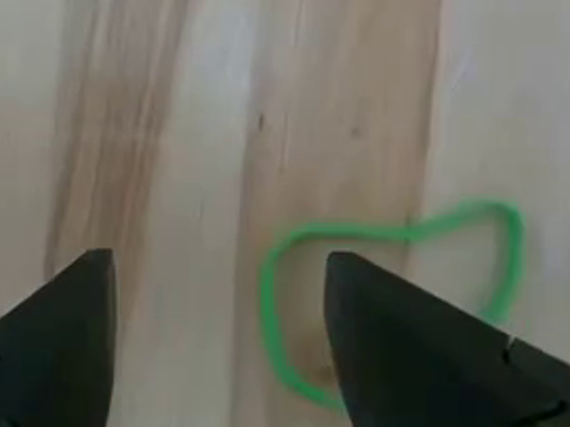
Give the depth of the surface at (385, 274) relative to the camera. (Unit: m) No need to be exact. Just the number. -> 0.10
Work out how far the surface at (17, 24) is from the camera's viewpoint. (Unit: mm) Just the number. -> 141
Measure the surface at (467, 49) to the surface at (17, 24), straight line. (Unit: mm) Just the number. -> 104
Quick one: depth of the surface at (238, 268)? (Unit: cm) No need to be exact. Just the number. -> 16
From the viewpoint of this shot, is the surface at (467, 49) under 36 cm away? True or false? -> true
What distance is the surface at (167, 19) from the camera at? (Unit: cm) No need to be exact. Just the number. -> 15
